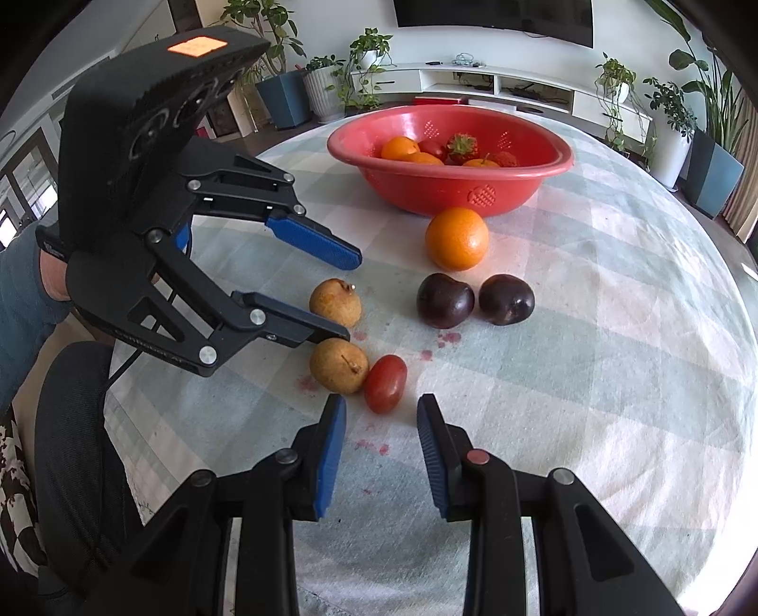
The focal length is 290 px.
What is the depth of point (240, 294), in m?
0.12
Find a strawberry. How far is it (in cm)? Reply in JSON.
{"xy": [462, 146], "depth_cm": 22.8}
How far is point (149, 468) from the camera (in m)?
0.12
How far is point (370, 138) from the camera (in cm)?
23.1
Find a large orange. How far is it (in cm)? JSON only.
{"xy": [456, 240], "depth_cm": 15.1}
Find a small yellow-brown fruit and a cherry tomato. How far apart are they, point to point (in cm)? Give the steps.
Small yellow-brown fruit: at (338, 362), depth ≈ 12.8 cm
Cherry tomato: at (383, 385), depth ≈ 12.5 cm
Offset in the image plane ≈ 2.2 cm
Depth offset = 12.8 − 12.5 = 0.3 cm
Distance = √(offset in the image plane² + depth offset²) = √(2.2² + 0.3²) = 2.2 cm
